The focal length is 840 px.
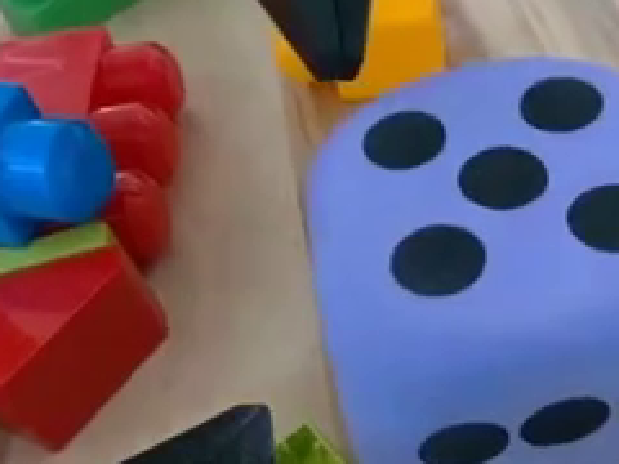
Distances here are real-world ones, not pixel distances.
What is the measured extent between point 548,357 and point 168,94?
207mm

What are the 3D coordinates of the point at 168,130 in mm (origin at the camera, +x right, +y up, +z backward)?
(-43, 32, -293)

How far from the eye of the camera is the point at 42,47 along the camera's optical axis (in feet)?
1.029

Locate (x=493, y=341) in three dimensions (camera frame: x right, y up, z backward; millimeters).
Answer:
(30, -18, -135)

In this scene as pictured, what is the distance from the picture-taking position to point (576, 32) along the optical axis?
0.308 meters

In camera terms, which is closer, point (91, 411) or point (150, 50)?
point (91, 411)

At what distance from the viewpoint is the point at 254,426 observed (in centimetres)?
10.4

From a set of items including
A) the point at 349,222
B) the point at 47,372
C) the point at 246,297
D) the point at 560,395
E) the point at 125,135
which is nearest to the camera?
the point at 560,395

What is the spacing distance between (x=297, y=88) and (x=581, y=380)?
207 mm

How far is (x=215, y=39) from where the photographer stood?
1.163 feet

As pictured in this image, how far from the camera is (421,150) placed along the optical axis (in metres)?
0.166

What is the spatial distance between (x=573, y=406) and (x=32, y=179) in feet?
0.497

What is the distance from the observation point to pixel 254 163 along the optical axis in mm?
300

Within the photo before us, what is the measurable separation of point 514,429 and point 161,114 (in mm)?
182

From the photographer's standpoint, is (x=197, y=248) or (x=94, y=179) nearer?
(x=94, y=179)

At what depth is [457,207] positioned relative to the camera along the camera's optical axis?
6.04 inches

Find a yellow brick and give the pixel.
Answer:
(377, 27)

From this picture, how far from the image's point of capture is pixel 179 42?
1.181 feet
